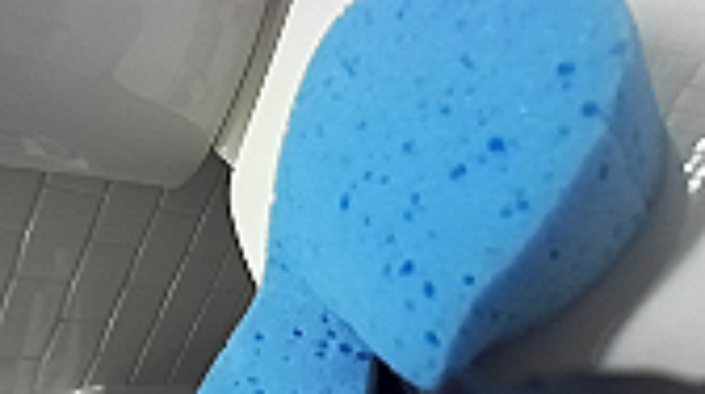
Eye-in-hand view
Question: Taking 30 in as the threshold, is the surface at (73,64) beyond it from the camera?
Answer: no

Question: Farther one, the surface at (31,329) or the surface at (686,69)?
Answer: surface at (31,329)

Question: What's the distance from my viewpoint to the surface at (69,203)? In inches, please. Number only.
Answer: 21.7

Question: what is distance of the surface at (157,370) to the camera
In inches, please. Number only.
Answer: 31.0

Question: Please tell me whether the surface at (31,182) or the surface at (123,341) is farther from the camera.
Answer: surface at (123,341)

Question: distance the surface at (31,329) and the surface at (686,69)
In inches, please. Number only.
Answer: 32.7

